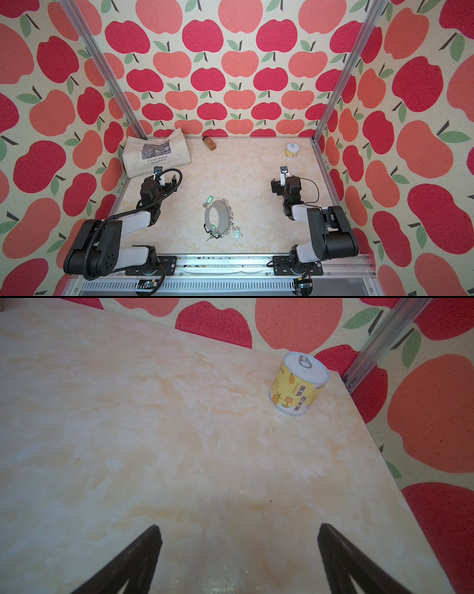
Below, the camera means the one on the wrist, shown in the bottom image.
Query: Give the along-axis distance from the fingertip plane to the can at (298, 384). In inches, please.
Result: 7.3 in
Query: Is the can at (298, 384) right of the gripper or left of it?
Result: right
